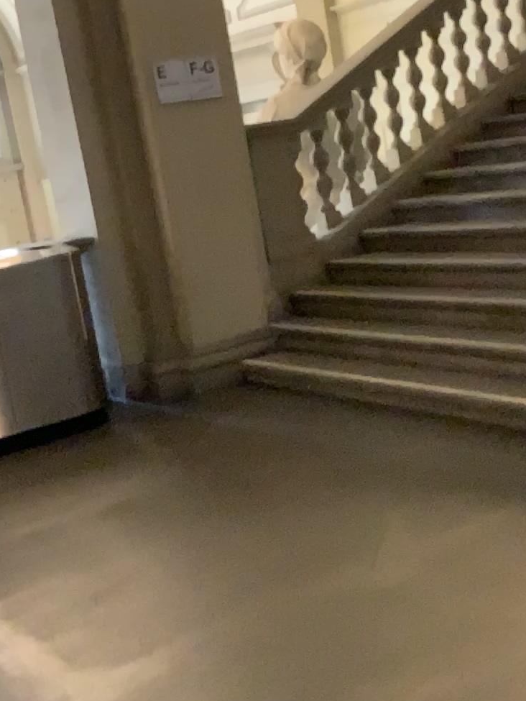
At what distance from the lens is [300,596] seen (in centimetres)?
362

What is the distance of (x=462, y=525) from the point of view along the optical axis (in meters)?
3.97

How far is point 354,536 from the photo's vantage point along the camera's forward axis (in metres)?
4.04

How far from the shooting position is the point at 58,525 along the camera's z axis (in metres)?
4.72

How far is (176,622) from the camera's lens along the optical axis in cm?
359
